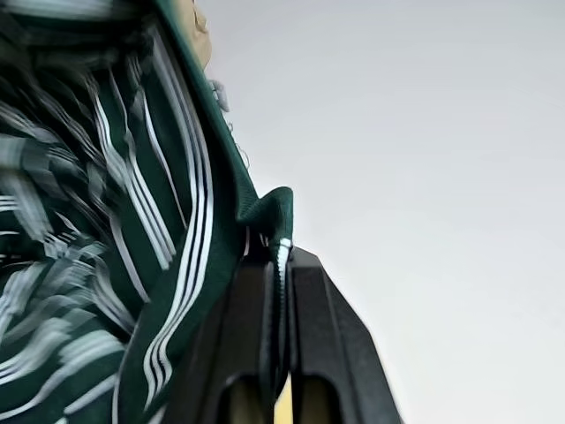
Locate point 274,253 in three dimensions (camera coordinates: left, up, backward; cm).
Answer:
(0.2, -0.7, -7.4)

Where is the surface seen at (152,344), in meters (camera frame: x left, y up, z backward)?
(0.047, -0.042, -0.097)

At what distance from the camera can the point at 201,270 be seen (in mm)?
96

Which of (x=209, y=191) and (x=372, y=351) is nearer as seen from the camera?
(x=372, y=351)

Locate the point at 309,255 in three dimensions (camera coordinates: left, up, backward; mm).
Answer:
(-8, -8, -75)

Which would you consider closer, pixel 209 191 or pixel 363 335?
pixel 363 335

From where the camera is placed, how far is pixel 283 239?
0.076 m

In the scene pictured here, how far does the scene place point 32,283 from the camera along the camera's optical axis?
0.158 metres

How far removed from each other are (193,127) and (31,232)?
0.147 m

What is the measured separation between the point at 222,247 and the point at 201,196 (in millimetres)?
21

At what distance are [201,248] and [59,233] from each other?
136 millimetres

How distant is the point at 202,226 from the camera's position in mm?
99

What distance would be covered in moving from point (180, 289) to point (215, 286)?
0.045ft

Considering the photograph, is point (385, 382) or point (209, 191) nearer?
point (385, 382)

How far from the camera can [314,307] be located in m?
0.063

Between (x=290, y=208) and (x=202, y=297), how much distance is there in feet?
0.145

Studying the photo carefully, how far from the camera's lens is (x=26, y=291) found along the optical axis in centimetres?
15.5

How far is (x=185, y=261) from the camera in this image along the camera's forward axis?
0.323 feet

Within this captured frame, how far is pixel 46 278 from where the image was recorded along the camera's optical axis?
160 millimetres

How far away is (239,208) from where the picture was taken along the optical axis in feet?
0.295

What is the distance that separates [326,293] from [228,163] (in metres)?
0.056
